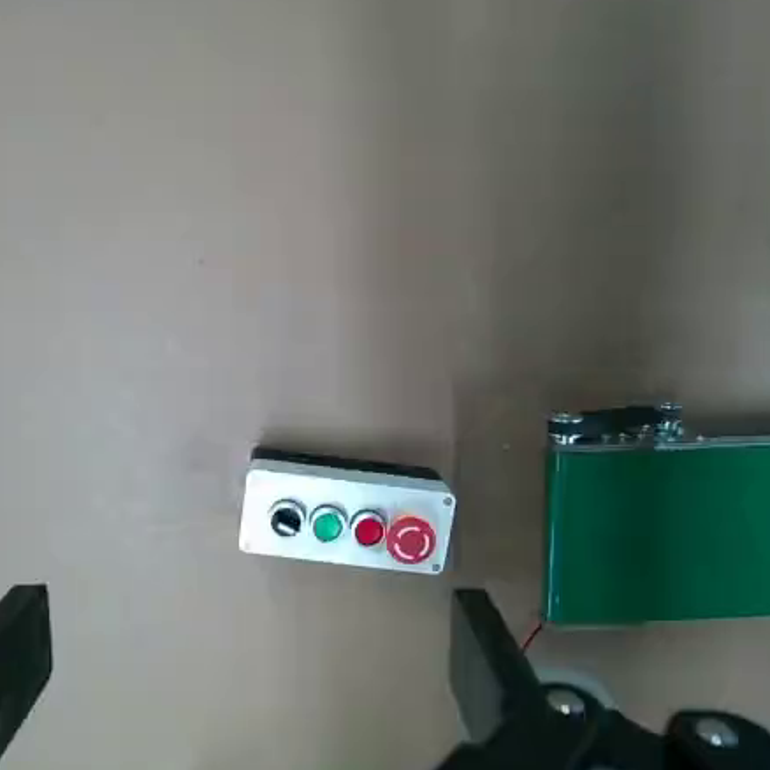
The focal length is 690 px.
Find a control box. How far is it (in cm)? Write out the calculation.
Position in the image: (326, 508)
Opposite edges: (245, 498), (451, 525)
Size in the image = sqrt((451 - 245)^2 + (525 - 498)^2) = 208 px
Actual size ≈ 16.8 cm
Depth = focal length * actual size / size in the image = 690 * 16.8 / 208 = 55.7 cm
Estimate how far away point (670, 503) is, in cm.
55.9
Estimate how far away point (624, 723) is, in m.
0.10
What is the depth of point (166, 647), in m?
0.64
